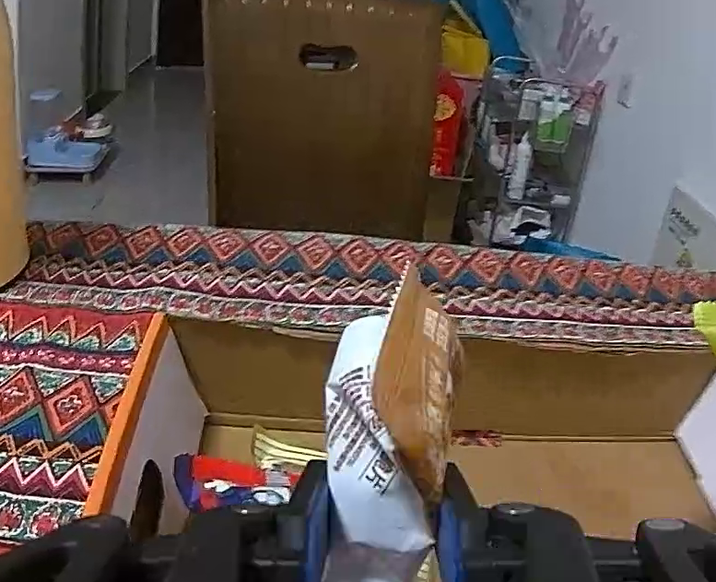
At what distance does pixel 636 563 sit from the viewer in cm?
9.0

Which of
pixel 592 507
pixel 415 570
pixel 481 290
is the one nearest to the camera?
pixel 415 570

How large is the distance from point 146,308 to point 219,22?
65.8cm

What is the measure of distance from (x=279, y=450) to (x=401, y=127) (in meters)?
0.860

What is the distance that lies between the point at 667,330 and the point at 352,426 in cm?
47.4

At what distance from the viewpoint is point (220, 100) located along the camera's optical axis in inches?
39.30

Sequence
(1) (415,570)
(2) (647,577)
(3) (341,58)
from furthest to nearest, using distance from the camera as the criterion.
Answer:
1. (3) (341,58)
2. (1) (415,570)
3. (2) (647,577)

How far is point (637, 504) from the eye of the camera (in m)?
0.348

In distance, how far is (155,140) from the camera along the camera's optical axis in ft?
10.106

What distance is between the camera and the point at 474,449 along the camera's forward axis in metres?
0.375

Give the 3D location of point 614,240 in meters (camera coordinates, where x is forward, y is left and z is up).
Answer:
(1.782, -0.696, 0.141)

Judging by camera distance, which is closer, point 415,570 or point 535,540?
point 535,540

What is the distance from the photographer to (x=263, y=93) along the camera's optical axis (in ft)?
3.346

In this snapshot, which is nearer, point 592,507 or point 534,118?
point 592,507

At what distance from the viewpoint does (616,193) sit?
70.50 inches

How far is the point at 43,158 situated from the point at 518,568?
280.9 centimetres

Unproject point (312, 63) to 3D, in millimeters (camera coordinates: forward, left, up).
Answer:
(1052, 73, 362)

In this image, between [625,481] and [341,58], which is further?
[341,58]

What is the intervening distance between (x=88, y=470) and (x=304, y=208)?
0.821 metres

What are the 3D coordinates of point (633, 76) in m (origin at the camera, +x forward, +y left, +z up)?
(1.696, -0.740, 0.586)

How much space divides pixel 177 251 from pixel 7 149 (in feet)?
0.528

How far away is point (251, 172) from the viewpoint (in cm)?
105.7

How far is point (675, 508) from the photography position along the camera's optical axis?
34.6 cm
